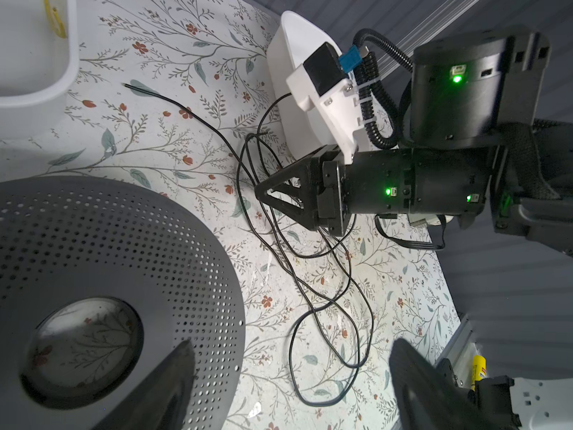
The distance from the camera to the point at (268, 24) comes out to 0.46 meters.
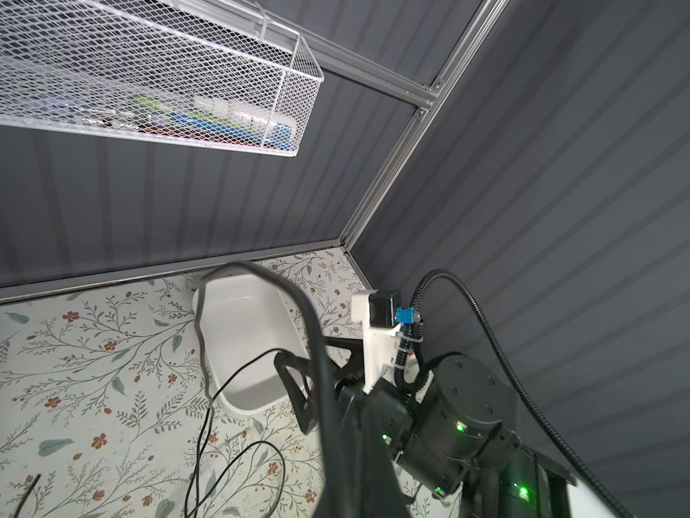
The distance from the camera to the point at (224, 24) comes out to 0.35 meters.
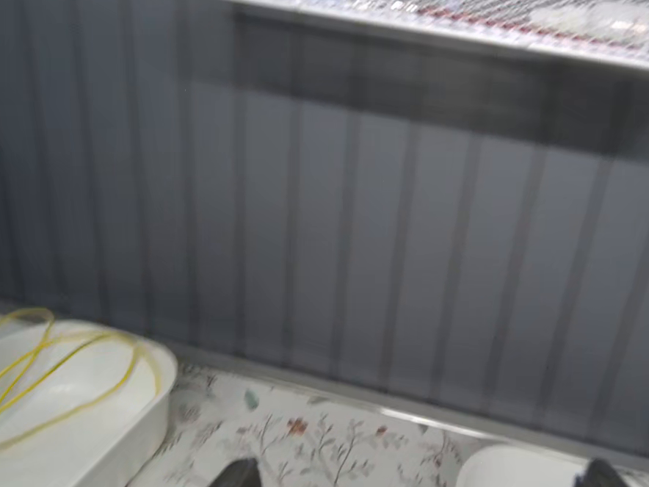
The distance from the camera to the point at (394, 274) comes out to 0.50 meters.
